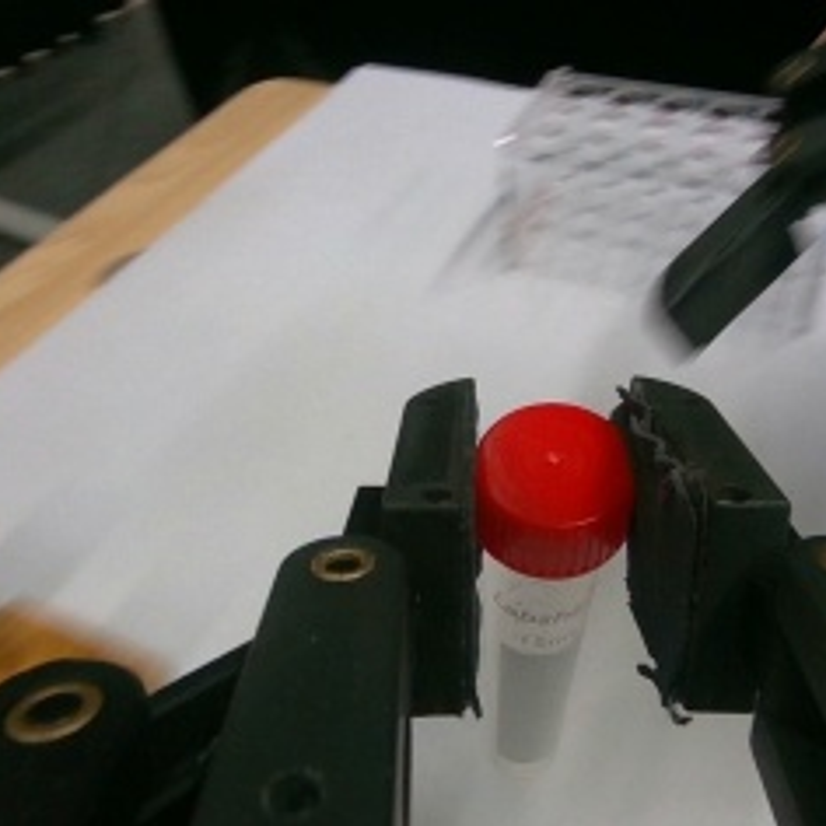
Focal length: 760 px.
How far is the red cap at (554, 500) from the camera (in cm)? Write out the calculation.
Real span: about 2.3 cm
Endpoints: (554, 404), (554, 575)
Apparent span = 575 - 404 = 171 px
Distance from the camera = focal length * real span / apparent span = 760 * 2.3 / 171 = 10.2 cm
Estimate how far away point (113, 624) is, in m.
0.276
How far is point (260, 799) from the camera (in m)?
0.048
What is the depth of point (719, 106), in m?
0.345
